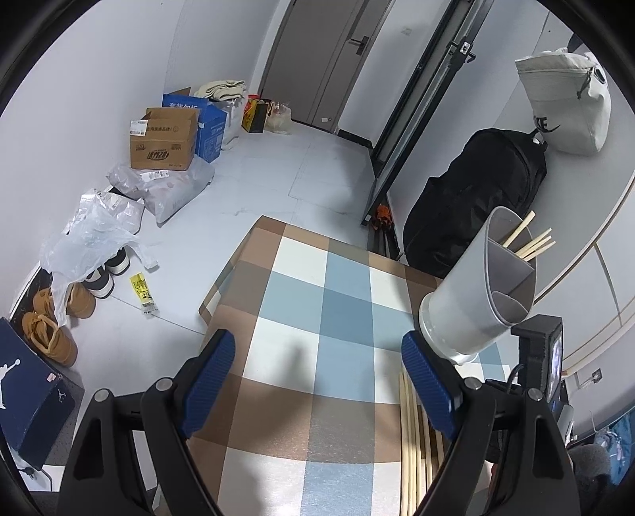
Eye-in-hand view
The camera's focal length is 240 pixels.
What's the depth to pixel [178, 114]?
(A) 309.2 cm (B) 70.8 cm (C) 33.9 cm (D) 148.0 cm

B

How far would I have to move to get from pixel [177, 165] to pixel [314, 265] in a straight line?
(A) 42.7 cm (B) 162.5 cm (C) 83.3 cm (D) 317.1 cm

C

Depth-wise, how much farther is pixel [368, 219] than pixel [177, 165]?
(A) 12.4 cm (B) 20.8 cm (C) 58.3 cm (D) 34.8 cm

D

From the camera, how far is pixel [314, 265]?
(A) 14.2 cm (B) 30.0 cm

B

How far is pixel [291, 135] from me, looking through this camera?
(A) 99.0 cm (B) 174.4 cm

B

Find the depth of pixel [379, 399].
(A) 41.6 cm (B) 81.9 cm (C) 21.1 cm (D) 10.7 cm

C

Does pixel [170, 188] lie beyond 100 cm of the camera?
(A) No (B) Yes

A

